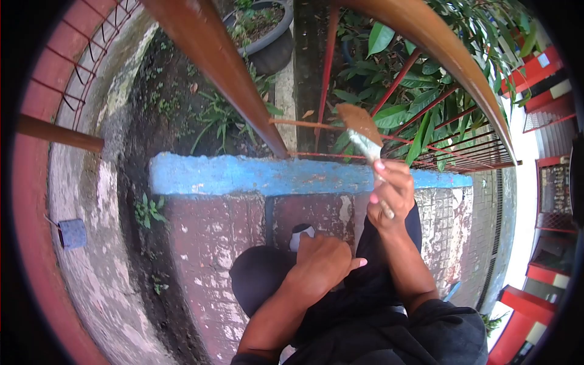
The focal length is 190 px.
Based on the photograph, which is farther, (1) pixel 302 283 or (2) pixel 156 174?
(2) pixel 156 174

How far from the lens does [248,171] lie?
0.598 m

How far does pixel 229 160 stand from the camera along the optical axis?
22.86 inches

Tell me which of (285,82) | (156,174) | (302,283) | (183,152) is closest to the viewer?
(302,283)

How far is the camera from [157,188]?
1.565ft

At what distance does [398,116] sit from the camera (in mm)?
361

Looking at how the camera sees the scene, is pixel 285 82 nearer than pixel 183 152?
No

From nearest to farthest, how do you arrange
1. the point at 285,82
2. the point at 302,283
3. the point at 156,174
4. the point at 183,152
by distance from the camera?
the point at 302,283 → the point at 156,174 → the point at 183,152 → the point at 285,82

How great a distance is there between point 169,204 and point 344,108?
62.0cm

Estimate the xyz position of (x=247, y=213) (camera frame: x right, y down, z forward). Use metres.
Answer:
(-0.161, 0.102, 0.565)

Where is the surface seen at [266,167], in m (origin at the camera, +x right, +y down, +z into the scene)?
(-0.110, -0.047, 0.625)

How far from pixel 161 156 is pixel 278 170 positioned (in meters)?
0.411

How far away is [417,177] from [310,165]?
750 millimetres

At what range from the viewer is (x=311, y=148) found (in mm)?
1239

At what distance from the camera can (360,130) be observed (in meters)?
0.283

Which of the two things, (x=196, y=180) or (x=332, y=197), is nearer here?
(x=196, y=180)

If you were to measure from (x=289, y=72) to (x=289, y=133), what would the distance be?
0.422 metres

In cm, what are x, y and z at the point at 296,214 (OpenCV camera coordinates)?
(-1.1, 13.5, 75.1)

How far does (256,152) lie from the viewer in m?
1.044

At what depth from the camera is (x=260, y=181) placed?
1.999 feet

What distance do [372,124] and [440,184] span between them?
1.293m

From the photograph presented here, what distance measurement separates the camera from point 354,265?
303 millimetres

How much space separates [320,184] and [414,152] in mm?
397
